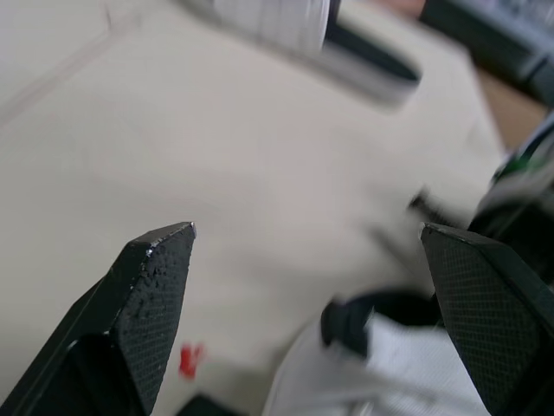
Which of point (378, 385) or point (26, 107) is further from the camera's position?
point (26, 107)

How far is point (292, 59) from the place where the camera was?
0.329 m

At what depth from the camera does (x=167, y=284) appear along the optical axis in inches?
3.10

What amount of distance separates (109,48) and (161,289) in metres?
0.238

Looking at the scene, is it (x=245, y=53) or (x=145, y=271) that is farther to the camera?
(x=245, y=53)

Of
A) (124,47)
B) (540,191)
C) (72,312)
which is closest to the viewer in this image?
(72,312)

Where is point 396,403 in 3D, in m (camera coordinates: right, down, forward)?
(0.037, 0.063, 0.108)

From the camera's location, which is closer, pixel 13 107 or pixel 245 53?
pixel 13 107

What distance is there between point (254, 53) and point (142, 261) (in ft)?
0.958

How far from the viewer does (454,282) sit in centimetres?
8.5

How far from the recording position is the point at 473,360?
0.247ft

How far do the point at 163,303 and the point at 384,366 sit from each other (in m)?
0.076

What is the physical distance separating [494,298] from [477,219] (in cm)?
16.8

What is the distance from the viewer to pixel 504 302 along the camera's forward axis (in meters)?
0.067

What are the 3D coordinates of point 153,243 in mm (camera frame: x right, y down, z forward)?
(-27, 8, 74)

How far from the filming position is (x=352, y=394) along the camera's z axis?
0.369 feet

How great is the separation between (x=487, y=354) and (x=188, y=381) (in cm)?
10.9

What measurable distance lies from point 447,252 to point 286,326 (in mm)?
96

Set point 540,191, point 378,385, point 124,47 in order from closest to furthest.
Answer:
point 378,385, point 540,191, point 124,47

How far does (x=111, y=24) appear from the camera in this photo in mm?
263

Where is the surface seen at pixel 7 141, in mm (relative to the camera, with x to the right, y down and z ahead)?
(-139, -34, 171)

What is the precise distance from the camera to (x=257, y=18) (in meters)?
0.303

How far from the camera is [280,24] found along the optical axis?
306 mm
